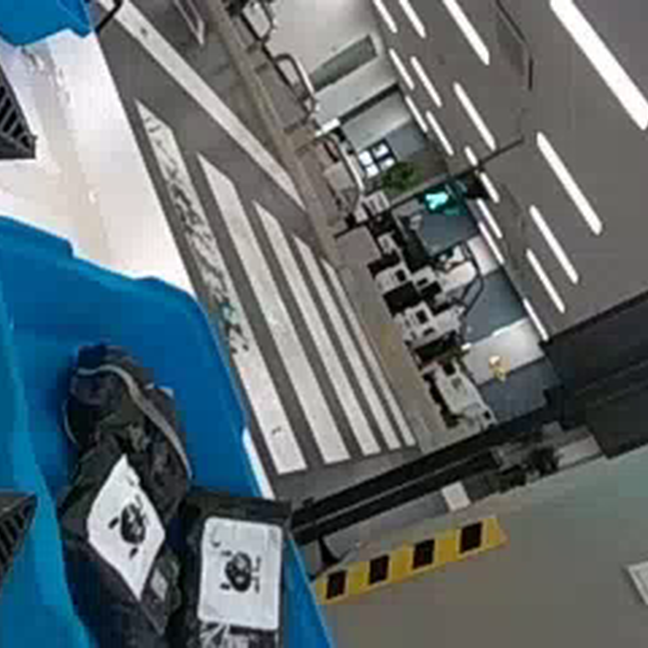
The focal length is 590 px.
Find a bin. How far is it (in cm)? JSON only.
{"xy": [39, 303], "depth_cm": 37.9}
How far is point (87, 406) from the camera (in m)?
0.370
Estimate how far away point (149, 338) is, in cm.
48.7
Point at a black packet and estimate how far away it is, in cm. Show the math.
Location: (233, 557)
Endpoints: (185, 568), (282, 574)
Apparent span = sqrt((282 - 185)**2 + (574 - 568)**2) = 97 px
Real span ~ 6.8 cm
Distance = focal length * real span / apparent span = 590 * 6.8 / 97 = 41.4 cm
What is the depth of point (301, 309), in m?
4.529
